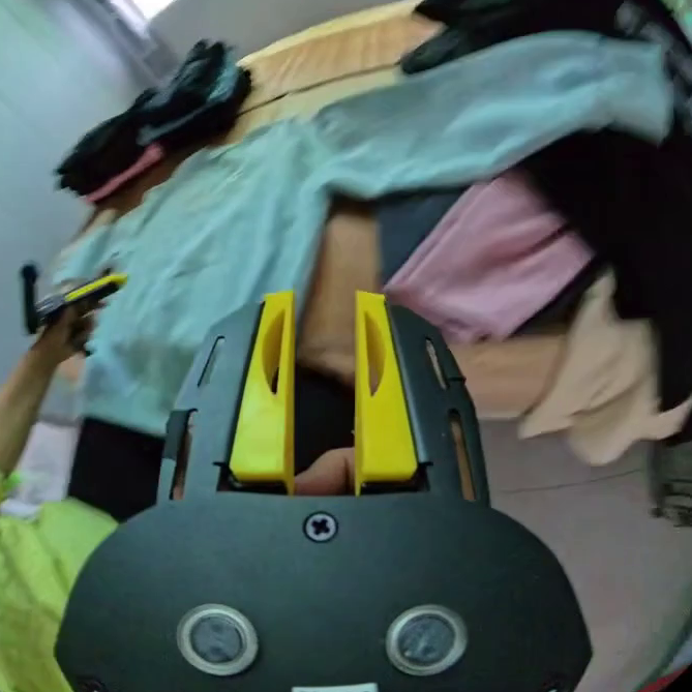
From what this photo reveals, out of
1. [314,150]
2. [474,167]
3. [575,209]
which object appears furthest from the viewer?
[314,150]

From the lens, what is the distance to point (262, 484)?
6.4cm

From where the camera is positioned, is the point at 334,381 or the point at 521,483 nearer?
the point at 334,381

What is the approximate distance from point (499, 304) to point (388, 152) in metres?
0.27

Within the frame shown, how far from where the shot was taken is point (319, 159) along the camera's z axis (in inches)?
14.82

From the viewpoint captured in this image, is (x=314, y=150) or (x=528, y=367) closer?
(x=528, y=367)

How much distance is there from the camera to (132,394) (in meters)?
0.39

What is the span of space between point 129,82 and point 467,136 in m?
2.41

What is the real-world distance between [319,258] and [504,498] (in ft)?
2.20

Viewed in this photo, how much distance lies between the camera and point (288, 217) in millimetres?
356

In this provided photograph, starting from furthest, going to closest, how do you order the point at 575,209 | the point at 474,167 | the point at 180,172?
the point at 180,172 → the point at 474,167 → the point at 575,209

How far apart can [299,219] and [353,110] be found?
21.3cm

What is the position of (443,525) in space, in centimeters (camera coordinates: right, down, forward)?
(1.9, 3.5, 4.9)

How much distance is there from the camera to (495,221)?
227mm

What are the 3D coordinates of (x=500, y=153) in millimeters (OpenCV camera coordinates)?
(153, -179, 218)

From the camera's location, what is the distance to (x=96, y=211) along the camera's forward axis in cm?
74.0

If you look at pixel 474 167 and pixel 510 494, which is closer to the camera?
pixel 474 167

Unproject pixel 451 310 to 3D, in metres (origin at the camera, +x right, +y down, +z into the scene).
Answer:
(0.088, -0.028, 0.233)

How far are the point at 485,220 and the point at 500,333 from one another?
0.11 meters

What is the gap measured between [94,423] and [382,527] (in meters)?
0.52

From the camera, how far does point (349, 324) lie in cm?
29.2

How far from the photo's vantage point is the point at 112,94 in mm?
1014

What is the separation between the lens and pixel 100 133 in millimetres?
563
